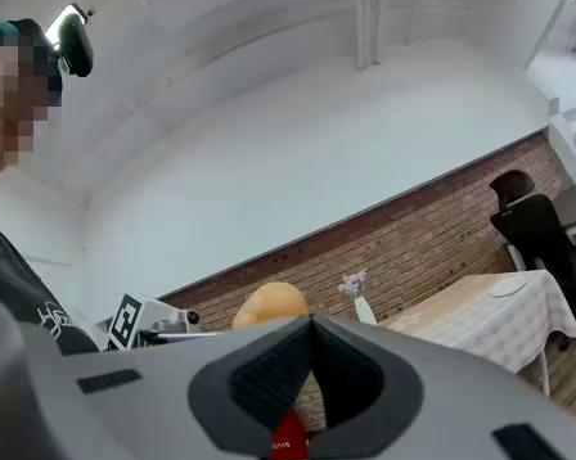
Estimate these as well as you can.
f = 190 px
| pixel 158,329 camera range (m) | 0.19 |
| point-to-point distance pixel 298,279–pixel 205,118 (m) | 1.88 |
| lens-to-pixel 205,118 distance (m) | 1.85 |
